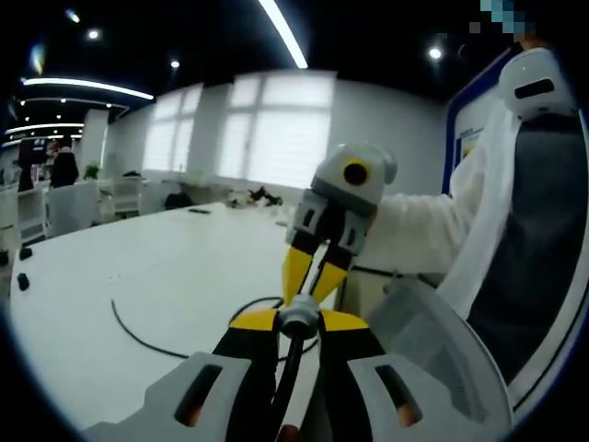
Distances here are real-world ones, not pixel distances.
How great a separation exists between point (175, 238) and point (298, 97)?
96.12 inches

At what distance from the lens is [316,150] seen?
2.410 m

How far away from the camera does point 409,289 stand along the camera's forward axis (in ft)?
0.798

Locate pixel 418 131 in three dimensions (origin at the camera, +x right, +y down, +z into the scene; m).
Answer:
(1.628, -1.231, 2.034)

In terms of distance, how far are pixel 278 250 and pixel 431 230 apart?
2.262 ft

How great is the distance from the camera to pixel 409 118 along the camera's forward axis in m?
2.024

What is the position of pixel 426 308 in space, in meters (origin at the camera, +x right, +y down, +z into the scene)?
(0.171, 0.113, 0.197)

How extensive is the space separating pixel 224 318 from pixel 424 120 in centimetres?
297.4

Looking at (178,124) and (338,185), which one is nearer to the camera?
(338,185)

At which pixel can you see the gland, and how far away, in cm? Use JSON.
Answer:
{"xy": [296, 318], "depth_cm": 9.3}

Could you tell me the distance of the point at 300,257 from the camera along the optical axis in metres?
0.164

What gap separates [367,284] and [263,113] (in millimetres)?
2724

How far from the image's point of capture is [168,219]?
1.006 meters

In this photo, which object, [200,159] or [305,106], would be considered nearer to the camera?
[305,106]

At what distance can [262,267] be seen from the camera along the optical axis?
27.00 inches

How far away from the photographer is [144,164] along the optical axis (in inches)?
121.52

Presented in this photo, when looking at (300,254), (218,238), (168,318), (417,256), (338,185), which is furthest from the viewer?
(218,238)

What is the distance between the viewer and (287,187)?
2.583 metres
